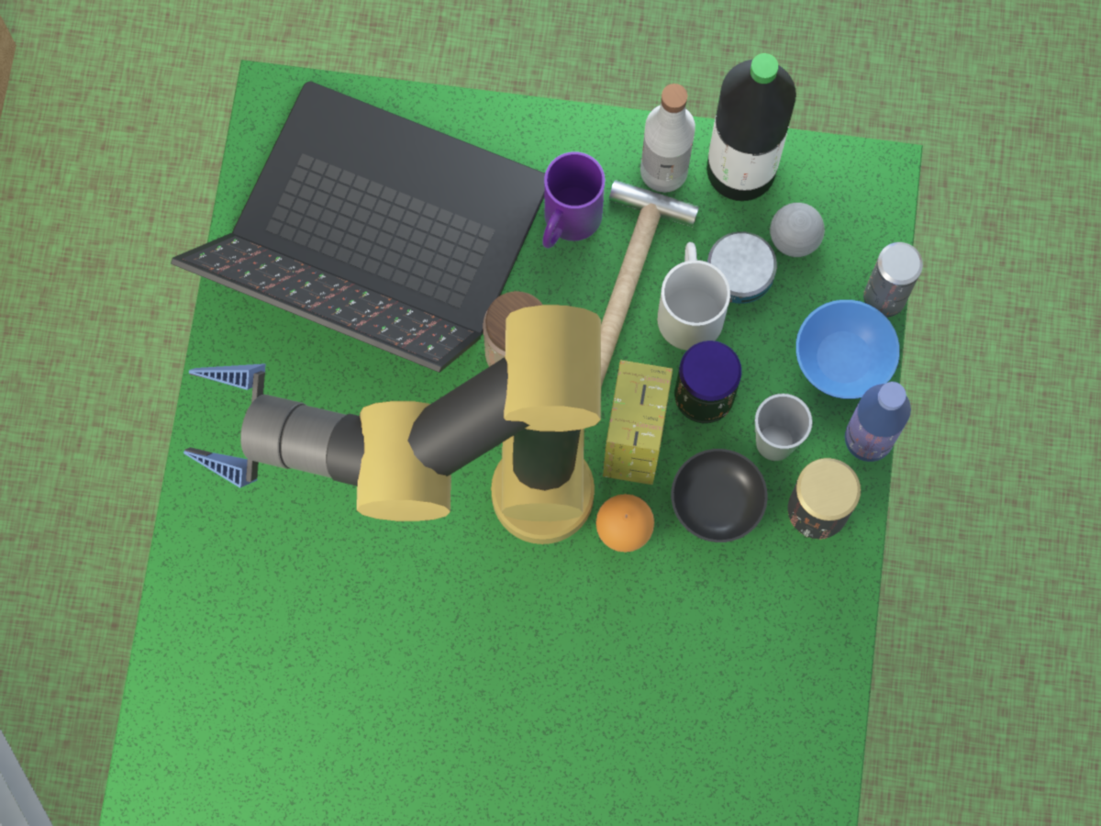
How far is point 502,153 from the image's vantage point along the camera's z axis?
2.84 m

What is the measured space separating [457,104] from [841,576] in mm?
769

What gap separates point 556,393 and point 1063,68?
1.98 metres

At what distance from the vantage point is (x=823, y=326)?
2764 millimetres

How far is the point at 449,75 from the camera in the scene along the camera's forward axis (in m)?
3.84

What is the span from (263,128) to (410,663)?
710mm

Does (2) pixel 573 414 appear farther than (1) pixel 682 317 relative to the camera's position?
No

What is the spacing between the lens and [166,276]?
3737 millimetres

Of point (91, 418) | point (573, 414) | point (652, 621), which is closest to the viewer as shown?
point (573, 414)

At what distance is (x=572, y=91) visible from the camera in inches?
150.75

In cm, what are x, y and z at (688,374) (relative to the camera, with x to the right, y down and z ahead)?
(16.2, -4.5, 264.6)

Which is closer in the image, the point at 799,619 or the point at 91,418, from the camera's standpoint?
the point at 799,619

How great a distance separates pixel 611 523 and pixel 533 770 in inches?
11.91

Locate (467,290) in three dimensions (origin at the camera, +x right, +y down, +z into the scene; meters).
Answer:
(-0.102, -0.151, 2.775)

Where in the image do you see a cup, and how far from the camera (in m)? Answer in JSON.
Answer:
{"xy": [781, 426], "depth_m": 2.739}

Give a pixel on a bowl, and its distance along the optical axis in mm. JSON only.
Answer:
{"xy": [718, 496], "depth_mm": 2716}

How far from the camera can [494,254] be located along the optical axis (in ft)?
9.15

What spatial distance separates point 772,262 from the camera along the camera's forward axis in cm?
276.3

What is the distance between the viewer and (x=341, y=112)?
9.316 feet
